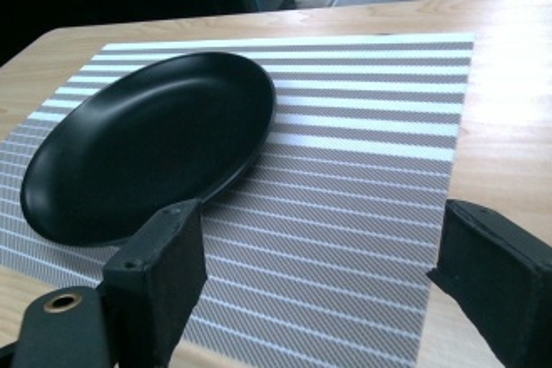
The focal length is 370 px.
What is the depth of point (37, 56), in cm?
52.1
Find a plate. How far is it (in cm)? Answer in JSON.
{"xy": [158, 141], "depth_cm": 31.3}
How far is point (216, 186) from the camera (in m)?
0.23
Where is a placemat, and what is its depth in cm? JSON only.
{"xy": [323, 224], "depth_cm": 22.4}
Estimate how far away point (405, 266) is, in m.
0.20
